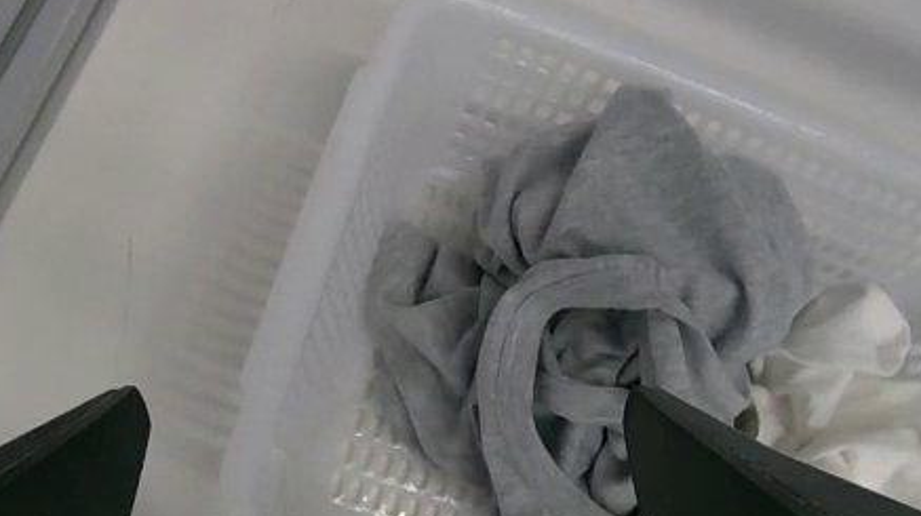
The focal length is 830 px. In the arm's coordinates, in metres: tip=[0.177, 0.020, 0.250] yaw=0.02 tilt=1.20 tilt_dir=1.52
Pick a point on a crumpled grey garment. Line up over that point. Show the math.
Crumpled grey garment: at (601, 293)
Going straight down, the gripper lands at: (303, 496)
Error right in the picture ~ 0.102 m
Error up in the picture ~ 0.068 m
Picture right, in the arm's axes = (cos(yaw), sin(yaw)) = (cos(0.02), sin(0.02)) = (1.000, 0.020)
Picture up, in the arm's axes = (-sin(yaw), cos(yaw)) = (-0.020, 1.000)
Move = error right * picture right + error up * picture up = 0.102 * (1.000, 0.020) + 0.068 * (-0.020, 1.000) = (0.101, 0.070) m
New position = tip + move = (0.177, 0.020) + (0.101, 0.070) = (0.278, 0.090) m
Length of the move = sqrt(0.101**2 + 0.070**2) = 0.123 m
Lined up to begin with (within 0.02 m)? 0.123 >= 0.02, so no
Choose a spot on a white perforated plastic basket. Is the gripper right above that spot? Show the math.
White perforated plastic basket: at (294, 420)
Going straight down, the gripper lands at: (303, 496)
Error right in the picture ~ -0.007 m
Error up in the picture ~ 0.025 m
Picture right, in the arm's axes = (cos(yaw), sin(yaw)) = (cos(0.02), sin(0.02)) = (1.000, 0.020)
Picture up, in the arm's axes = (-sin(yaw), cos(yaw)) = (-0.020, 1.000)
Move = error right * picture right + error up * picture up = -0.007 * (1.000, 0.020) + 0.025 * (-0.020, 1.000) = (-0.007, 0.025) m
New position = tip + move = (0.177, 0.020) + (-0.007, 0.025) = (0.170, 0.045) m
Length of the move = sqrt((-0.007)**2 + 0.025**2) = 0.026 m
Lined up (within 0.02 m)? 0.026 >= 0.02, so no
